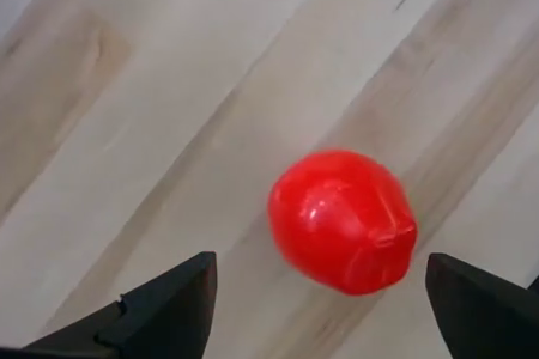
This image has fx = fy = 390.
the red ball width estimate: 0.054 m
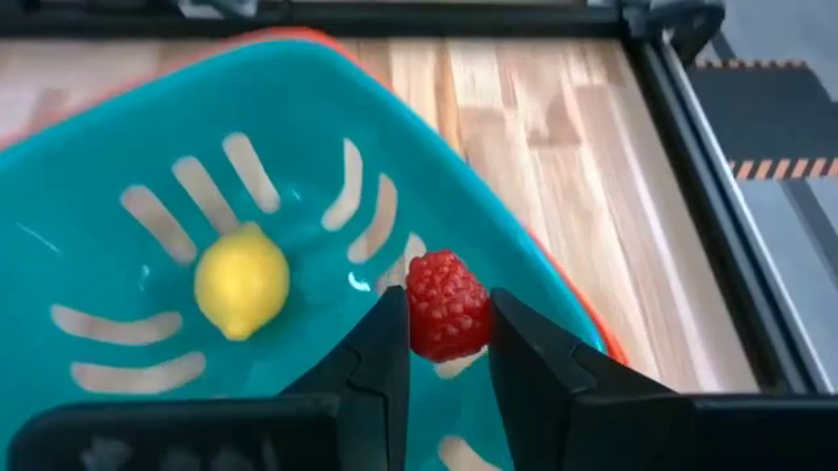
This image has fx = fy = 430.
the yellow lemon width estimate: 0.047 m
